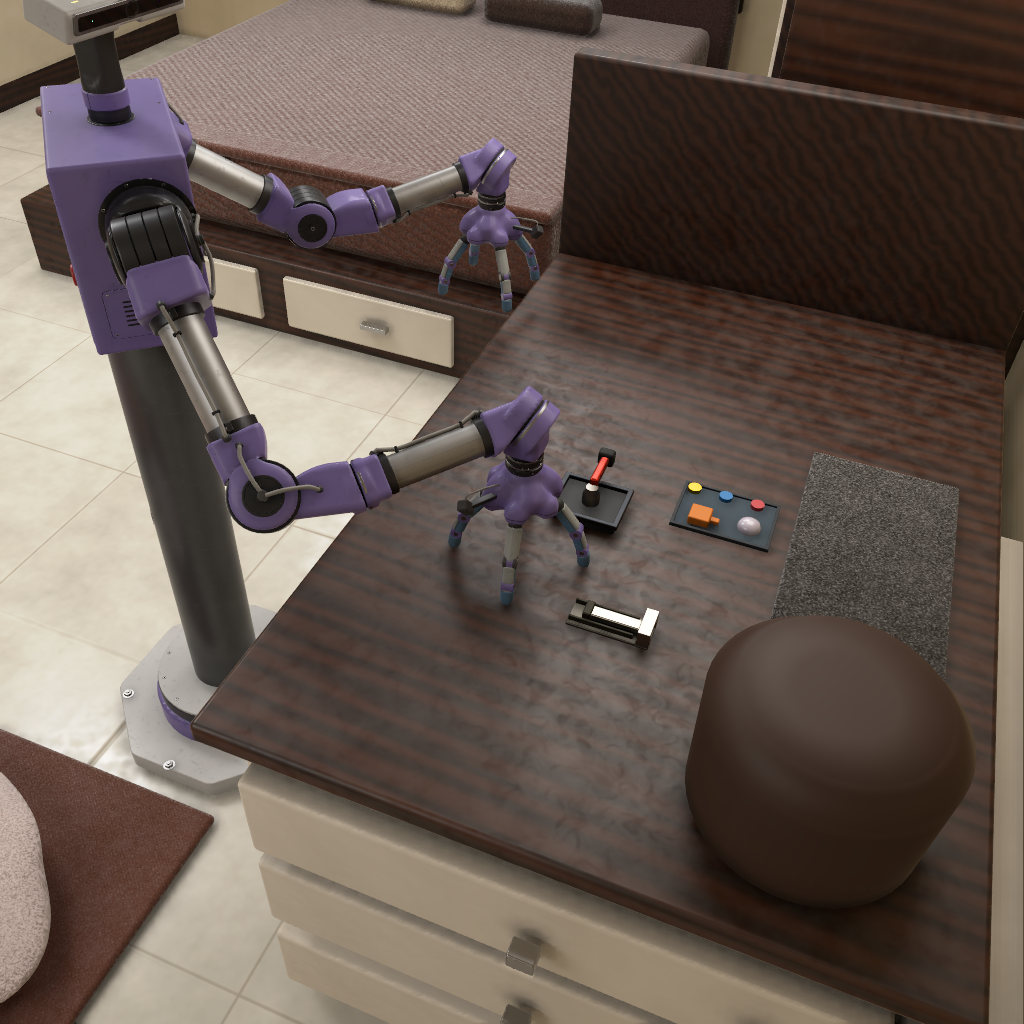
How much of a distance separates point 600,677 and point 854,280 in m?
1.28

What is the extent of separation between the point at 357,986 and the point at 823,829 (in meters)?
0.96

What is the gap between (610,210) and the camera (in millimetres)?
2359

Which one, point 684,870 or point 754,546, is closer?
point 684,870

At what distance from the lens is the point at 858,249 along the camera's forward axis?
2.20 metres

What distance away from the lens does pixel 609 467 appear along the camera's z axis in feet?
6.06

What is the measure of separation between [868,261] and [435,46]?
9.434 ft

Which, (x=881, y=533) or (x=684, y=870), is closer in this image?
(x=684, y=870)

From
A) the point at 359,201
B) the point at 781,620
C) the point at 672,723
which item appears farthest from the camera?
the point at 359,201

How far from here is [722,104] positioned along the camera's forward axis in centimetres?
211.3

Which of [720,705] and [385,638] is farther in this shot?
[385,638]

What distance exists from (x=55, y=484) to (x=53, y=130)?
1769 mm

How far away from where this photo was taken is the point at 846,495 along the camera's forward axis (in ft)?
5.90

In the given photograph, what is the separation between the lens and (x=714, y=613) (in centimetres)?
157.9

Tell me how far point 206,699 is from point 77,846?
394mm

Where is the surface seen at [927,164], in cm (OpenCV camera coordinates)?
(86.4, -72.3, 203.6)

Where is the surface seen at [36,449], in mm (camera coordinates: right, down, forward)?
(-1506, -198, 3101)

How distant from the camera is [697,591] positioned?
5.295 ft

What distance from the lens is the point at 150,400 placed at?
1.73 metres

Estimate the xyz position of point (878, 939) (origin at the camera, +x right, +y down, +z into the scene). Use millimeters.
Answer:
(445, 519, 1189)

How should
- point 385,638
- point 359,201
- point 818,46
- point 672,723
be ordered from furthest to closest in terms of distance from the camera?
point 818,46, point 359,201, point 385,638, point 672,723

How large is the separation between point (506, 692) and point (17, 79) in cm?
523.5

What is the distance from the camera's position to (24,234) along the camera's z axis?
13.653ft
